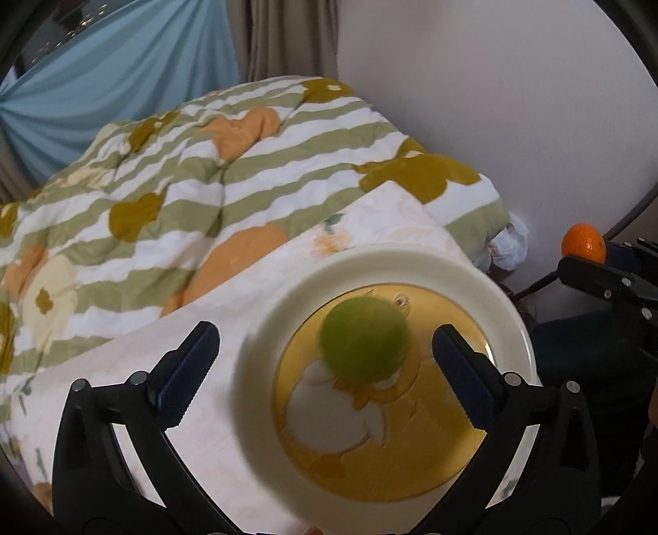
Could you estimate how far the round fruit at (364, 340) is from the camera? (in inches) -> ~4.9 in
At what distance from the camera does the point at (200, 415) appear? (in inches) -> ~5.4 in
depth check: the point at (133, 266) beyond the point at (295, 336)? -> yep
